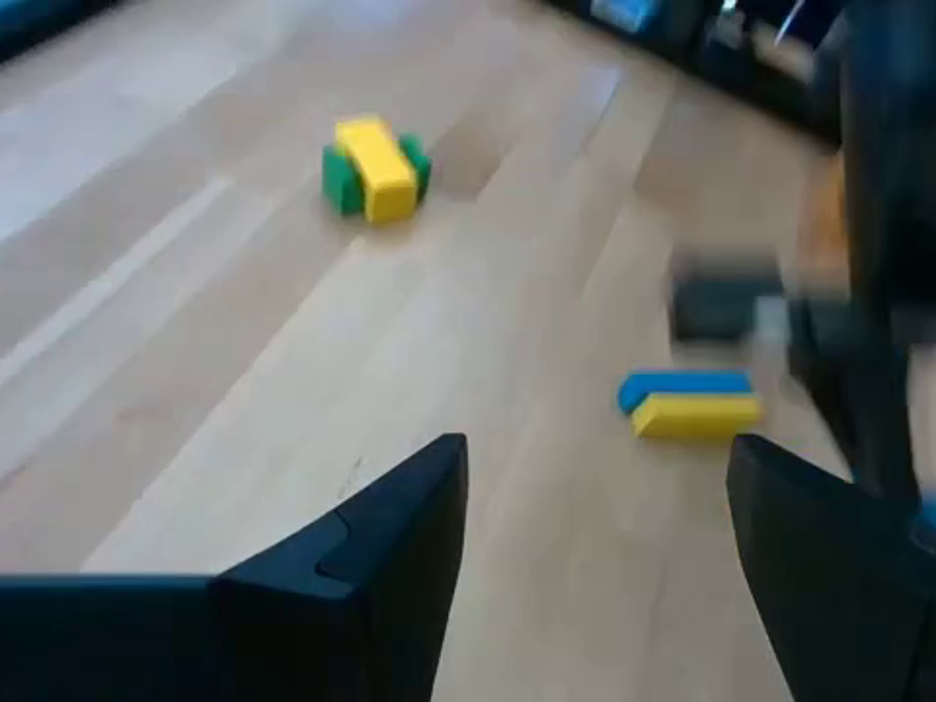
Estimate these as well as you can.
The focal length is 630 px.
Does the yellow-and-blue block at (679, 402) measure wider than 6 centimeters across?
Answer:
no
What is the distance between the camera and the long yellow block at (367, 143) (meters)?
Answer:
I'd estimate 0.39 meters.
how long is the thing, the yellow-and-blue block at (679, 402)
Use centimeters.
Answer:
Roughly 8 centimeters at its longest.
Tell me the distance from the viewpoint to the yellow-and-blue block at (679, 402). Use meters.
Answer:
It's about 0.35 meters away.
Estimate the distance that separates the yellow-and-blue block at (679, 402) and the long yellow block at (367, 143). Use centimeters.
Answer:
The distance is about 25 centimeters.
